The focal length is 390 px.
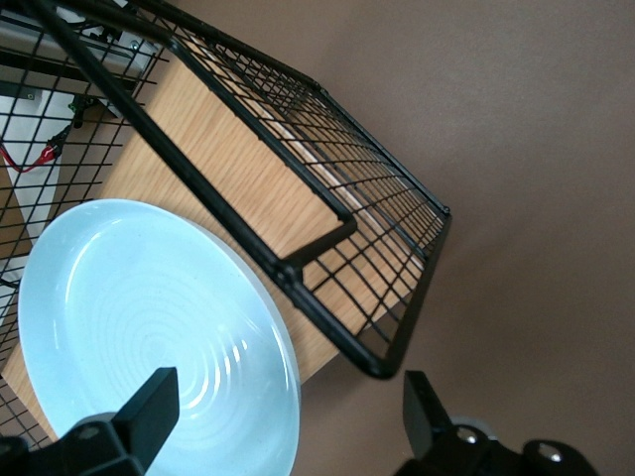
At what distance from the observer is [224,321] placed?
0.630ft

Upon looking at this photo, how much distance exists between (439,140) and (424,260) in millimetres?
167

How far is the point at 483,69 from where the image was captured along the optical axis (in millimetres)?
275

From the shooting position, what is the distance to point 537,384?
11.88 inches

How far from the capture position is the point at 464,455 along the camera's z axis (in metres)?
0.097

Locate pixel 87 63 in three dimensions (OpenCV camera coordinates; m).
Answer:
(-0.051, -0.039, 0.084)

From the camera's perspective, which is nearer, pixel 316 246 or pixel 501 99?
pixel 316 246

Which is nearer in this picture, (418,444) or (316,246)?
(316,246)

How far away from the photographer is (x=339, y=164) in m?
0.187

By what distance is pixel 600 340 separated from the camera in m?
0.280

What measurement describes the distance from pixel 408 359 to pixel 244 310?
20.5 centimetres

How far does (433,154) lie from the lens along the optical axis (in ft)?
0.979

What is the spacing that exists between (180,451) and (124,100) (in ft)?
0.681

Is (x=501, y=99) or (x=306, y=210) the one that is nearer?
(x=306, y=210)

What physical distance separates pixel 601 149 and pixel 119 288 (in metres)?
0.321

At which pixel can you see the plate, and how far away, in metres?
(149, 327), 0.214 metres

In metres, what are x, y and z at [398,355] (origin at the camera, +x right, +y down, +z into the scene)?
(0.017, 0.025, 0.082)

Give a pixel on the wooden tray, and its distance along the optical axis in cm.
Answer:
(238, 187), 18.1 cm

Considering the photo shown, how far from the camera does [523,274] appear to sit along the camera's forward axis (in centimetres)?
29.1
